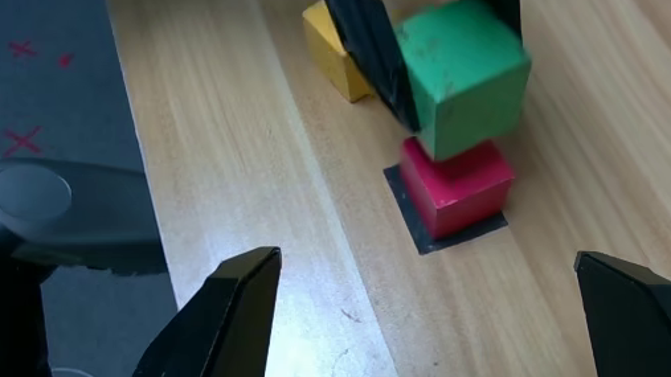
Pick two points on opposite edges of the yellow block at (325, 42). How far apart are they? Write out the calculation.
Actual span: about 5.4 cm
Endpoints: (307, 9), (356, 100)
Apparent span = sqrt((356 - 307)^2 + (100 - 9)^2) = 103 px
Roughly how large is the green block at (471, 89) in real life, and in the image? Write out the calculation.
Actual span: about 5.3 cm
Endpoints: (444, 6), (487, 137)
Apparent span = sqrt((487 - 444)^2 + (137 - 6)^2) = 138 px
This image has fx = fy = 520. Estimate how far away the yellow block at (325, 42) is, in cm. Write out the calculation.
Depth = focal length * actual span / apparent span = 520 * 5.4 / 103 = 27.3 cm
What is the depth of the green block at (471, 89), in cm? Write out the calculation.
Depth = focal length * actual span / apparent span = 520 * 5.3 / 138 = 20.0 cm
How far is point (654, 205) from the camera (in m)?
0.268
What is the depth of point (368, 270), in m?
0.262
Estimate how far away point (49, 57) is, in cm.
130.4
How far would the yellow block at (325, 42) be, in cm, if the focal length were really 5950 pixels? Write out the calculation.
Depth = focal length * actual span / apparent span = 5950 * 5.4 / 103 = 311.9 cm
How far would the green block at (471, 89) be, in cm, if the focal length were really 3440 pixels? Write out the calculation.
Depth = focal length * actual span / apparent span = 3440 * 5.3 / 138 = 132.1 cm
